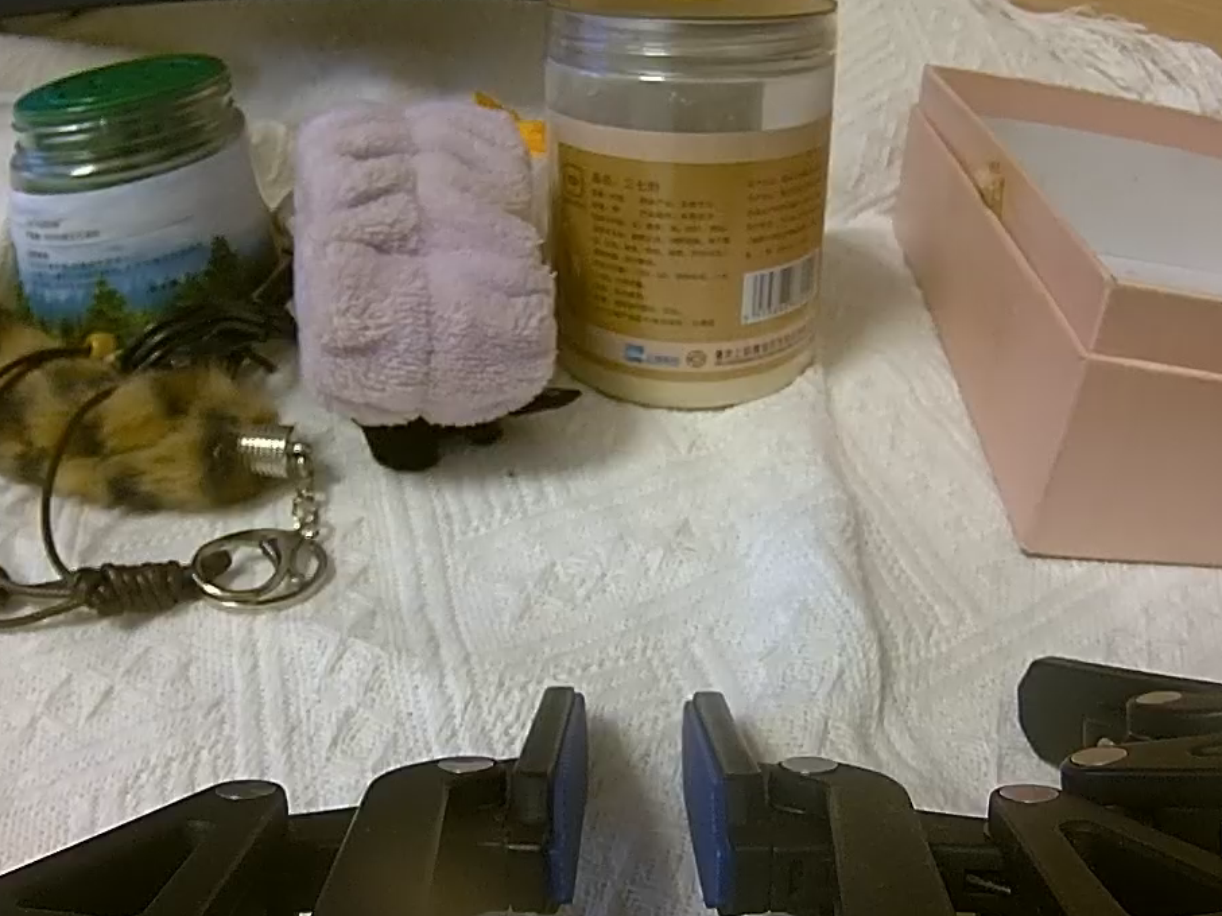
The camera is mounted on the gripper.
If objects are stored in an array ordered by image column, with index 0 at the left, which gets index 0: the fluffy lilac headband at (422, 266) or the leopard-print fur keychain at (68, 402)? the leopard-print fur keychain
If a tracker's offset is estimated x minus true x (rightward positive), and it put the estimate on the fluffy lilac headband at (422, 266) when the truth was the green-lidded jar at (134, 200), is the offset negative or positive? positive
To slip past the leopard-print fur keychain at (68, 402) without contact, should the gripper travel along the left or right part of the frame? right
